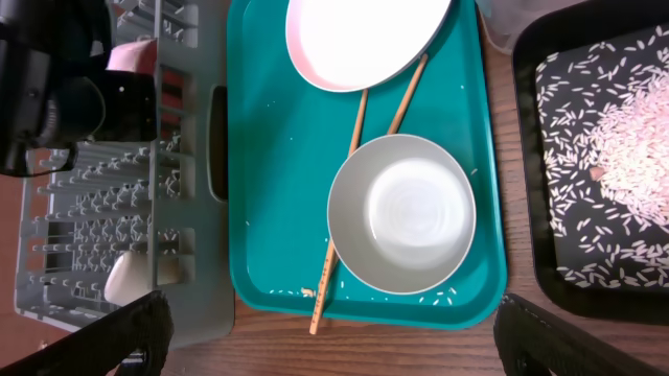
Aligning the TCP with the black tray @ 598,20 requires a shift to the right.
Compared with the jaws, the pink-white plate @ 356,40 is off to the right.
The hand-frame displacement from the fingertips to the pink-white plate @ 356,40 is 23 millimeters right, 64 millimeters up and 298 millimeters forward.
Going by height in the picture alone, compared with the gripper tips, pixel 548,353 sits lower.
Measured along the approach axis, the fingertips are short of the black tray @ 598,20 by 165 millimeters.
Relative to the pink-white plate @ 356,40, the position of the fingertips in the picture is lower.
